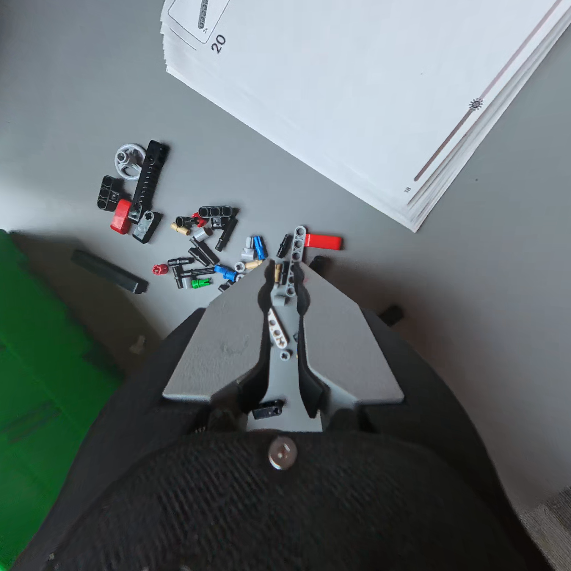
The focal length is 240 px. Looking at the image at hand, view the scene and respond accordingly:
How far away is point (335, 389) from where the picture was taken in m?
0.066

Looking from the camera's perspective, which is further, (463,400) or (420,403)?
(463,400)

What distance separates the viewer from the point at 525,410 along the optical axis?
0.165 m

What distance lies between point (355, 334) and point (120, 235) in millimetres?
177

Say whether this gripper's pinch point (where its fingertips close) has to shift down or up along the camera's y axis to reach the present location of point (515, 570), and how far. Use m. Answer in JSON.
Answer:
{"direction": "down", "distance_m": 0.060}

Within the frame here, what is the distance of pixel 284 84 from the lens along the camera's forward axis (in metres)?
0.147

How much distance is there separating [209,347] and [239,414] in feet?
0.075

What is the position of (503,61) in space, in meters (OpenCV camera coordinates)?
(0.117, -0.120, 0.129)

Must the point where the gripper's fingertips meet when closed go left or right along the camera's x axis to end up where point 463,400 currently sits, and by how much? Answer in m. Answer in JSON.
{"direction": "right", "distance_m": 0.125}

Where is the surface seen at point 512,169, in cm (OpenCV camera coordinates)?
(13.6, -7.0, 14.4)

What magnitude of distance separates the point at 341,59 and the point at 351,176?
0.066 m

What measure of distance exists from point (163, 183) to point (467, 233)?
203 millimetres

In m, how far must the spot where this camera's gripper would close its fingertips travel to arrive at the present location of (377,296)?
0.068

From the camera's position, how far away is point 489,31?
0.425 ft

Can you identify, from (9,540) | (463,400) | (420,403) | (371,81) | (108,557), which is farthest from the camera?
(463,400)

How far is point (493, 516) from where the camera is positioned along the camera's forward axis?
0.145ft

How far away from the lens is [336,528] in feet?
0.133

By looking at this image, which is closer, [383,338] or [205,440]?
[205,440]

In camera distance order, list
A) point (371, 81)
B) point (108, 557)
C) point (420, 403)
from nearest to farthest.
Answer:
1. point (108, 557)
2. point (420, 403)
3. point (371, 81)

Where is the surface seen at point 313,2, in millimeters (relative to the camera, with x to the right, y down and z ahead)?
(16, -164, 139)

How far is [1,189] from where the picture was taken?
0.175m

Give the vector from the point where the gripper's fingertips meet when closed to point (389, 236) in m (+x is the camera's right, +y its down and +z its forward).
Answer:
(0.068, -0.017, 0.004)

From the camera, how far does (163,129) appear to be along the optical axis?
6.28 inches

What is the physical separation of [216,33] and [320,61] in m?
0.066

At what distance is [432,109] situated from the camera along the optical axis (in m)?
0.140

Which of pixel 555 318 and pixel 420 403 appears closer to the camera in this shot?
pixel 420 403

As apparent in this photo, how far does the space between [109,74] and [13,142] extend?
0.086 m
